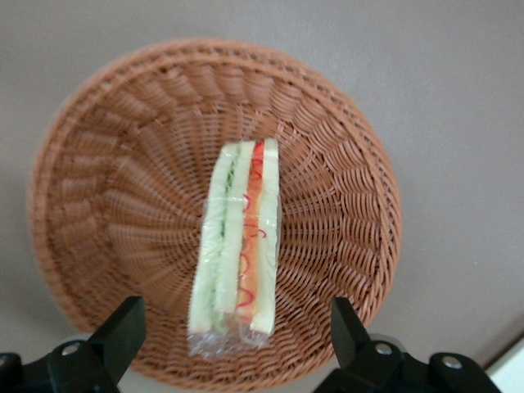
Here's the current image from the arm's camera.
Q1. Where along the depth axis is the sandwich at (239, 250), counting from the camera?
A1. The sandwich at (239, 250) sits about 19.8cm away.

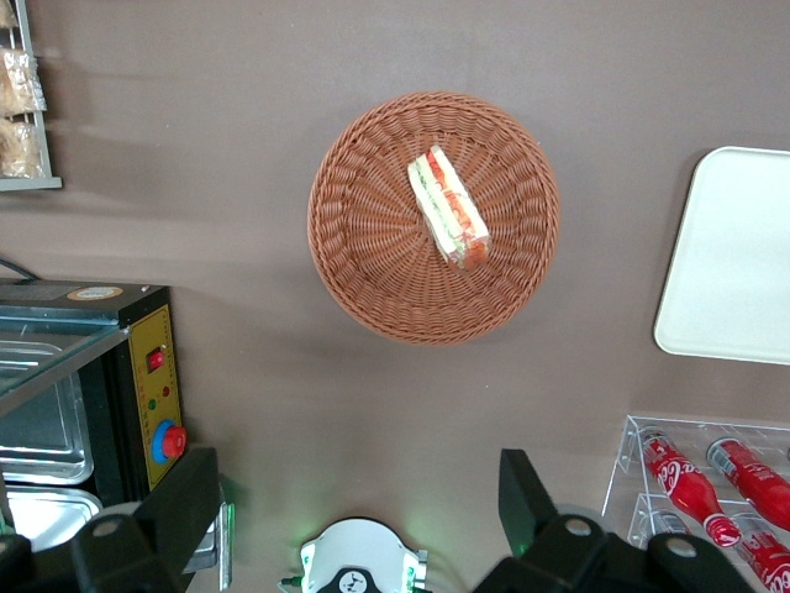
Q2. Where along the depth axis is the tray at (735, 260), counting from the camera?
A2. The tray at (735, 260) sits about 60.5cm away.

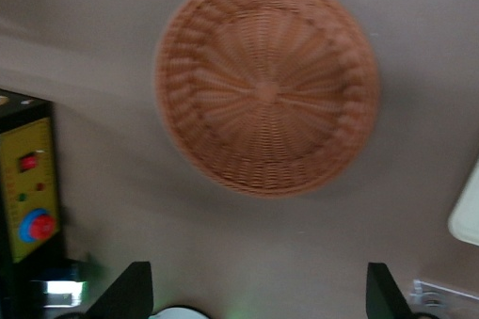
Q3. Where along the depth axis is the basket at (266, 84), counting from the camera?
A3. The basket at (266, 84) sits about 50.9cm away.

